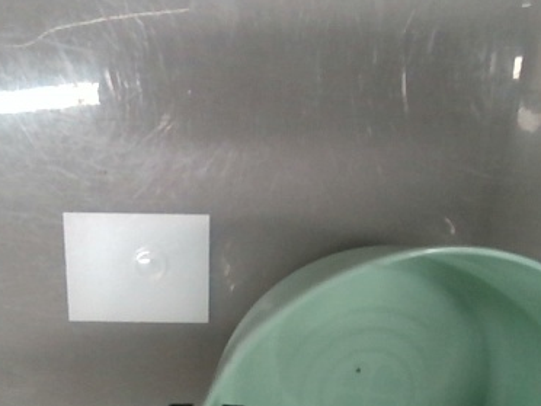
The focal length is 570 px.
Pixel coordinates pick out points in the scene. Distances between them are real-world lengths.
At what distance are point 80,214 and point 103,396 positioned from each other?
0.06m

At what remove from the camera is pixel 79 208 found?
0.17m

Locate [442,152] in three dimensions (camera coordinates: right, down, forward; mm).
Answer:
(51, -15, 173)

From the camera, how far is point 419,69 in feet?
0.55

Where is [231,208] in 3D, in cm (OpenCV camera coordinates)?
(-1.2, 0.2, 17.1)

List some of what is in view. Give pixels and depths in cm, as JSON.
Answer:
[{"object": "bowl", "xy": [432, 402], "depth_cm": 18.6}]

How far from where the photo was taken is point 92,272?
17.1 centimetres

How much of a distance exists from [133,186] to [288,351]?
71 millimetres

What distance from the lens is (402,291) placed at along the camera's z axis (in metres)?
0.18

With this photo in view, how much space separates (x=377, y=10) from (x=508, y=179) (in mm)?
64

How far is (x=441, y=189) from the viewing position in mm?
175

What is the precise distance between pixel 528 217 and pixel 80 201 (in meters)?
0.14

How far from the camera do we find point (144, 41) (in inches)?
6.32

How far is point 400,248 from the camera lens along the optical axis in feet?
0.55

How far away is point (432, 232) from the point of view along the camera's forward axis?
0.18 m
